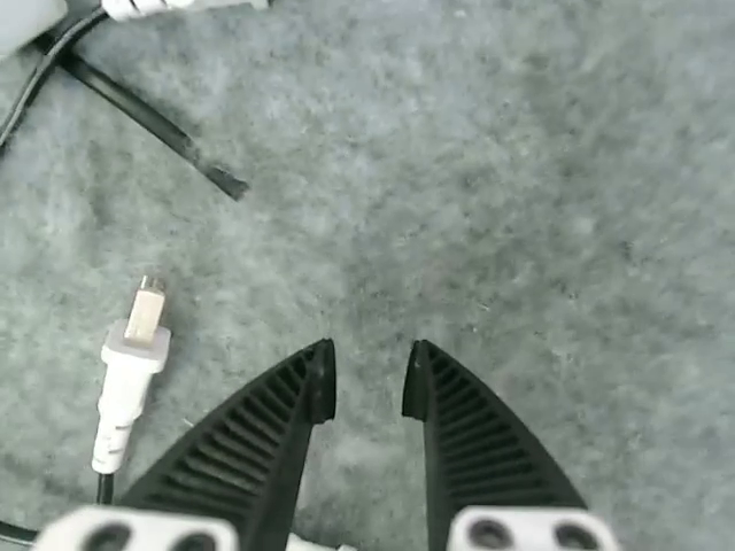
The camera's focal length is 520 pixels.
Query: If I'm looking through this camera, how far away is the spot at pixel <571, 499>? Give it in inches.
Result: 3.2 inches
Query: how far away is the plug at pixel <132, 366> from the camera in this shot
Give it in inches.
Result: 5.0 inches
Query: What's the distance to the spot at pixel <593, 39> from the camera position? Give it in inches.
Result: 5.5 inches
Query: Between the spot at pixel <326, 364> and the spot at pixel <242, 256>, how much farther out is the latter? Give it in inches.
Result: 0.9 inches
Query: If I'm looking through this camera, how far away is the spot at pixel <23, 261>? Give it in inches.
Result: 5.6 inches
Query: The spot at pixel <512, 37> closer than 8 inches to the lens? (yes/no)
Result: yes
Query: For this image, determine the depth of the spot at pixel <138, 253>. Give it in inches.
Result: 5.6 inches
